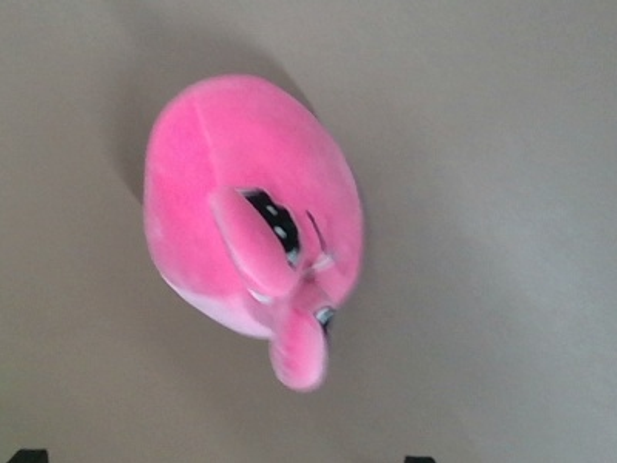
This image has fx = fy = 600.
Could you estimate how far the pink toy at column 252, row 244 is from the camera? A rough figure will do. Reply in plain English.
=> Depth: 30 cm.
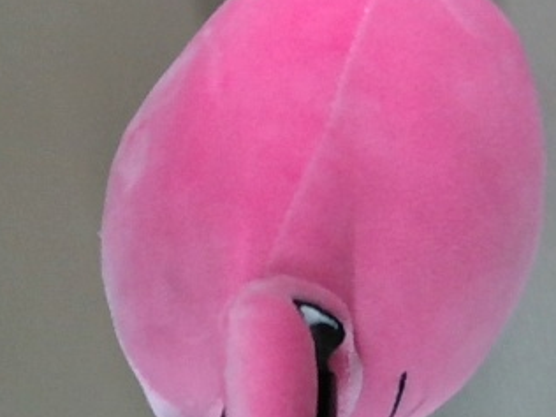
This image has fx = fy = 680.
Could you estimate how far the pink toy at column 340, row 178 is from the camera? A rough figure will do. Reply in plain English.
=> Depth: 17 cm.
